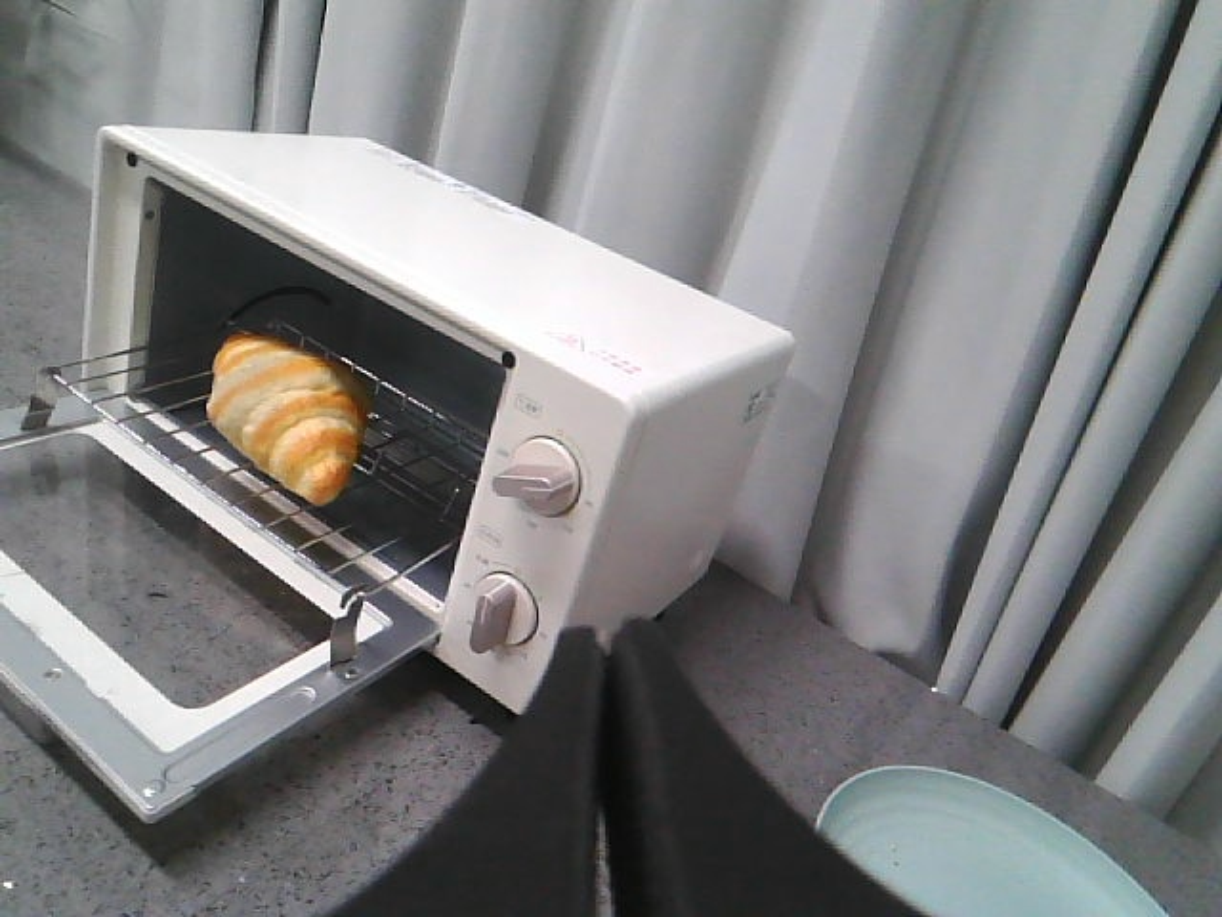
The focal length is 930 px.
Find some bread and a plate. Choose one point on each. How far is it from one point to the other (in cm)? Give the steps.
Bread: pixel (291, 409), depth ~ 48.9 cm
Plate: pixel (951, 841), depth ~ 50.7 cm
Offset across the image ~ 42.0 cm
Depth offset = 50.7 - 48.9 = 1.8 cm
Total distance = sqrt(offset across the image**2 + depth offset**2) = sqrt(42.0**2 + 1.8**2) = 42.0 cm
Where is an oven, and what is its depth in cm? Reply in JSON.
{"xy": [569, 402], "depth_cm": 41.3}
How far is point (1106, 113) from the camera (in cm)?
53.4
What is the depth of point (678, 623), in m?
0.624
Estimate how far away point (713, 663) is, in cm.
59.7
